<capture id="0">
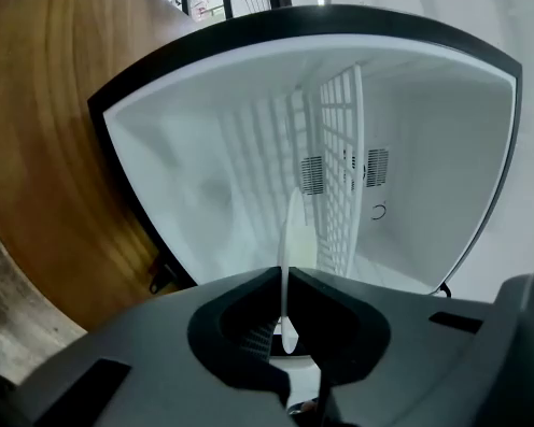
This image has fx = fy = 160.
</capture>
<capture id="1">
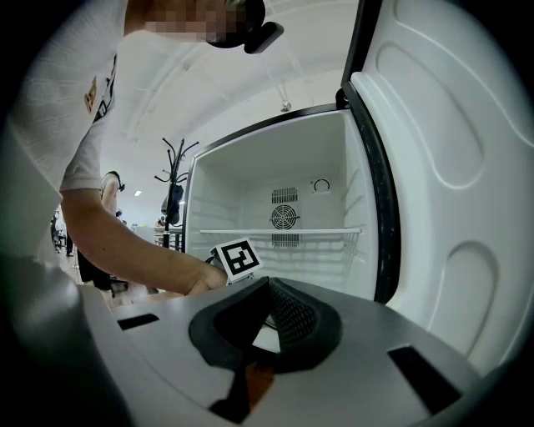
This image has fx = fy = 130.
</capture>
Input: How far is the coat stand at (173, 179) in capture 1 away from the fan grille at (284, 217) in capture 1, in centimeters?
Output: 95.3 cm
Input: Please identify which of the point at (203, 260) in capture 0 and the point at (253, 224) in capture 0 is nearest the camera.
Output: the point at (203, 260) in capture 0
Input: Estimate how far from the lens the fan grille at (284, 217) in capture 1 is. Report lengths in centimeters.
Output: 39.4 cm
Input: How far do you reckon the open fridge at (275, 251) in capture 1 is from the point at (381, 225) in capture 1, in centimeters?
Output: 31.7 cm
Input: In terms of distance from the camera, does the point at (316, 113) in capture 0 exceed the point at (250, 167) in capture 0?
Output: no
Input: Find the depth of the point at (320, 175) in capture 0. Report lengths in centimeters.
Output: 33.4 cm
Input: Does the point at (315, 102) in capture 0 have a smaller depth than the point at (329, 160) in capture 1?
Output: yes
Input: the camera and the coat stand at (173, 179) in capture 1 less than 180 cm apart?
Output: yes
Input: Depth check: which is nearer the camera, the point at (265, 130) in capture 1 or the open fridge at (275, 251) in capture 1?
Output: the point at (265, 130) in capture 1
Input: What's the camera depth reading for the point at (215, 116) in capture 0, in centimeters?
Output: 27.4 cm
